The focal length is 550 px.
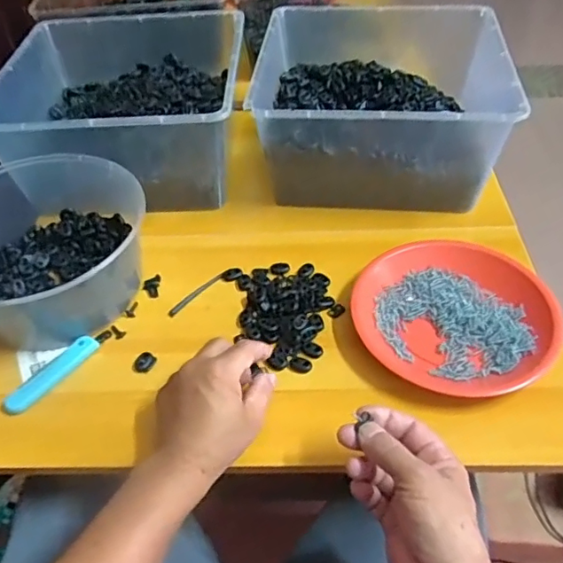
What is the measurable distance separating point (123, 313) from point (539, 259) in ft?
6.38

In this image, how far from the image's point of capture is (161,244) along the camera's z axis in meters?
0.64

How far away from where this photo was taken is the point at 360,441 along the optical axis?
405 mm

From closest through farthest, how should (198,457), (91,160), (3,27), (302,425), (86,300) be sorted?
1. (198,457)
2. (302,425)
3. (86,300)
4. (91,160)
5. (3,27)

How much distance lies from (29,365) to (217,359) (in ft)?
0.73

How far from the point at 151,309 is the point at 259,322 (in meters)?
0.12

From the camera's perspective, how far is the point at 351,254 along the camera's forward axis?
2.087 ft

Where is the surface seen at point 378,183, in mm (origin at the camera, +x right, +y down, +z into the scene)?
(115, -117, 656)

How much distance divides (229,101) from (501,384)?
1.323ft

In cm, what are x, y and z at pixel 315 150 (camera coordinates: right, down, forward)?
(3.9, -15.1, 63.7)

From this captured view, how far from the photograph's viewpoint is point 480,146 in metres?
0.62

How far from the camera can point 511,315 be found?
0.55 m

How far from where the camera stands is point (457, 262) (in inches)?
23.64

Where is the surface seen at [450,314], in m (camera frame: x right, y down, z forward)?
(0.171, 0.033, 0.555)

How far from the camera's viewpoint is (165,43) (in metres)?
1.01

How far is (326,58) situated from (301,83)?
227mm

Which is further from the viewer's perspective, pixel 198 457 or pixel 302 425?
pixel 302 425

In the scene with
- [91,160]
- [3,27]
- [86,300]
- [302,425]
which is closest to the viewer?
[302,425]

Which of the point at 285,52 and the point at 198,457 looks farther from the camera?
the point at 285,52

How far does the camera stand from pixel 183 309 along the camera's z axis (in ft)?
1.95

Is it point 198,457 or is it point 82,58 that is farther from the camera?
point 82,58

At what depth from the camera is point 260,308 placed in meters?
0.57

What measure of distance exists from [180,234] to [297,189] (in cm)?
15.4
